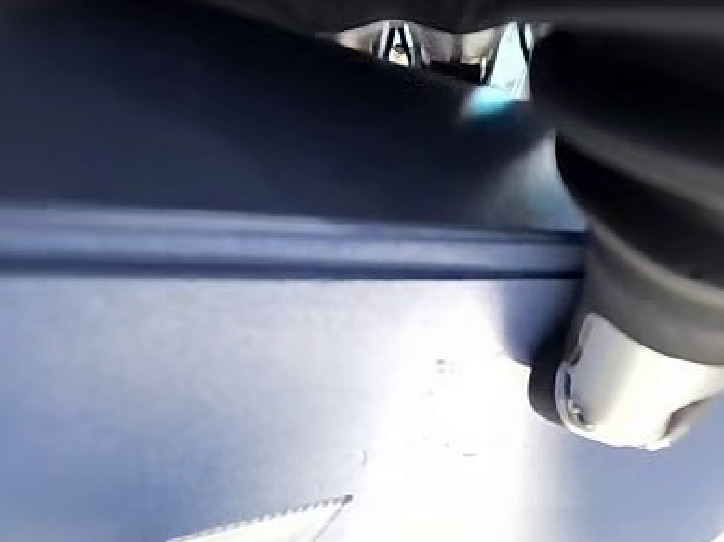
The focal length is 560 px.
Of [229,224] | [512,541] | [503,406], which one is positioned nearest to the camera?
[229,224]

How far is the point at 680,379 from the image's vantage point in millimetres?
74

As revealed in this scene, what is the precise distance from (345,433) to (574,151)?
0.06 m

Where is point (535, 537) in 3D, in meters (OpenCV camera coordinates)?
(0.050, 0.077, 0.153)

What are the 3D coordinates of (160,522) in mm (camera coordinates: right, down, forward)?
(-34, 43, 97)

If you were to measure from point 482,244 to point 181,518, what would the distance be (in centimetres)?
7.0

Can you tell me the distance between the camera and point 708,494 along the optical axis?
17.2 cm

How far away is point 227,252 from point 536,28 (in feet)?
0.15

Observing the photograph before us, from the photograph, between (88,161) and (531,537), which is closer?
(88,161)

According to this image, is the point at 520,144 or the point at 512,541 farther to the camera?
the point at 512,541

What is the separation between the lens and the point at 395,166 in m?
0.09

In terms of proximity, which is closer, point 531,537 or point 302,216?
point 302,216

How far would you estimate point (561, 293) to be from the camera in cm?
8.8

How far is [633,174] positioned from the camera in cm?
6.1

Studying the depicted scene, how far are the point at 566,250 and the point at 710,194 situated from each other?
0.102 feet

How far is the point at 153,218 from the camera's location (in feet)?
0.21

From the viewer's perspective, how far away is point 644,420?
8.0cm

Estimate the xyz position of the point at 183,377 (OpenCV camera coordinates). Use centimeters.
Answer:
(-2.4, 1.5, 7.9)

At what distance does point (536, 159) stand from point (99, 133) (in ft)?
0.24

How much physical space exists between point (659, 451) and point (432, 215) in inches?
4.03

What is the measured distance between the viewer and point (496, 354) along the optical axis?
0.09m

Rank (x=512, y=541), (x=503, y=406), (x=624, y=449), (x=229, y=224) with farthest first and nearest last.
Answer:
(x=512, y=541) > (x=624, y=449) > (x=503, y=406) > (x=229, y=224)

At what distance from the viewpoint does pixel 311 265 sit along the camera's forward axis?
72 millimetres
